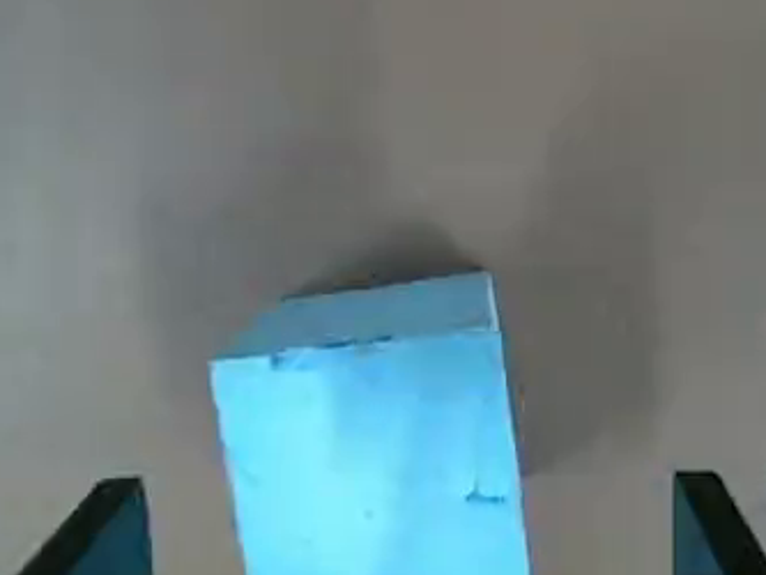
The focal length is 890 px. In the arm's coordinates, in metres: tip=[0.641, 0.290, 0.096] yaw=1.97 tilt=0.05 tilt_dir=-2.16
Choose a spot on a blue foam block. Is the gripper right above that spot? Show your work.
Blue foam block: pixel (373, 447)
Spot straight below the gripper: (432, 415)
Gap right in the picture ≈ -0.013 m
Gap up in the picture ≈ -0.007 m
Picture right, in the arm's axes = (cos(yaw), sin(yaw)) = (cos(1.97), sin(1.97)) = (-0.389, 0.921)
Picture up, in the arm's axes = (-sin(yaw), cos(yaw)) = (-0.921, -0.389)
Move = gap right × picture right + gap up × picture up = -0.013 × (-0.389, 0.921) + (-0.007) × (-0.921, -0.389) = (0.012, -0.009) m
Target = tip + move = (0.641, 0.290) + (0.012, -0.009) = (0.653, 0.281) m
Length of the move = √(0.012² + (-0.009)²) = 0.015 m
Lined up (within 0.02 m)? 0.015 < 0.02, so yes
